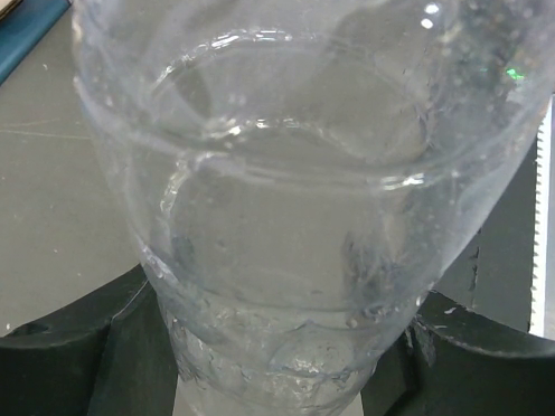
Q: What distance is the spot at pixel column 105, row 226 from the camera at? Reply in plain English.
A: The spot at pixel column 105, row 226 lies at roughly 35.8 cm from the camera.
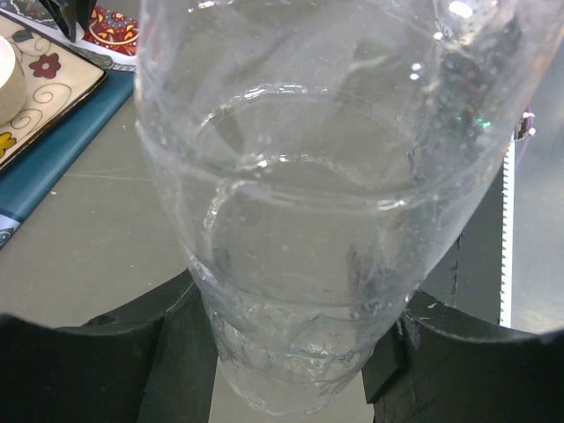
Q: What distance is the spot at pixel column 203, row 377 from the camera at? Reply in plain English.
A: The spot at pixel column 203, row 377 lies at roughly 10.8 cm from the camera.
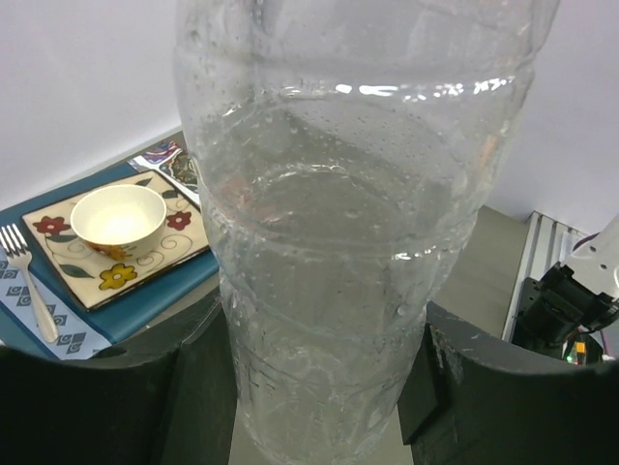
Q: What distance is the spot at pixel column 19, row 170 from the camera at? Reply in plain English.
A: The spot at pixel column 19, row 170 lies at roughly 57.7 cm from the camera.
